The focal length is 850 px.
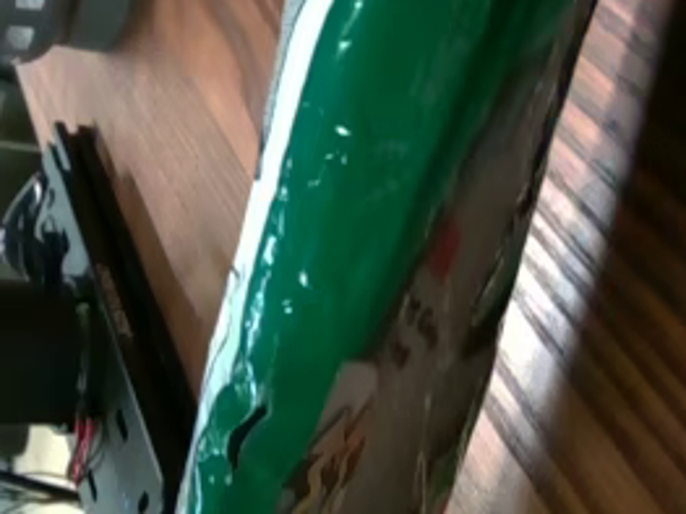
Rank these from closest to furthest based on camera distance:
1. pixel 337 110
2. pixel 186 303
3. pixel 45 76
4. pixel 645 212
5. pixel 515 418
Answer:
1. pixel 337 110
2. pixel 645 212
3. pixel 515 418
4. pixel 186 303
5. pixel 45 76

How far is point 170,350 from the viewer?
0.347 meters

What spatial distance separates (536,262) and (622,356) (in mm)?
30

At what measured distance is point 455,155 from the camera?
0.072 meters

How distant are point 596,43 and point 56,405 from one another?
9.16 inches

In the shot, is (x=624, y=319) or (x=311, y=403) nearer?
(x=311, y=403)

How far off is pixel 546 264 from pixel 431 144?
0.136 meters

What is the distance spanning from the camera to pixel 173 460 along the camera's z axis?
11.65 inches

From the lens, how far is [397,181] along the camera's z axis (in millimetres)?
69

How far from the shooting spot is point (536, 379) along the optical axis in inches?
7.84

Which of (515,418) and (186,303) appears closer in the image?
(515,418)

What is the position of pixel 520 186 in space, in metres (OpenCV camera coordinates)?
(0.021, -0.009, 0.111)

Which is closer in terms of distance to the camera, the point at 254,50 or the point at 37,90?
the point at 254,50

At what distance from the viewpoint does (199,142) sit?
344mm

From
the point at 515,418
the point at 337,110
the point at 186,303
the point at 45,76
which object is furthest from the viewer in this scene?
the point at 45,76

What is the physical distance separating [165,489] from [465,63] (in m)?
0.243

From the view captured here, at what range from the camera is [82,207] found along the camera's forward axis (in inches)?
15.40

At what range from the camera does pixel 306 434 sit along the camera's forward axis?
2.80 inches

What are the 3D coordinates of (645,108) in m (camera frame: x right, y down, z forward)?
(0.059, -0.030, 0.185)

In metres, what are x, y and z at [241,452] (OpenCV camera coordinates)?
(-0.009, 0.016, 0.070)

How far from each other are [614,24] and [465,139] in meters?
0.134

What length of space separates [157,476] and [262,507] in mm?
228

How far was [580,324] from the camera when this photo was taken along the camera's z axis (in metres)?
0.191
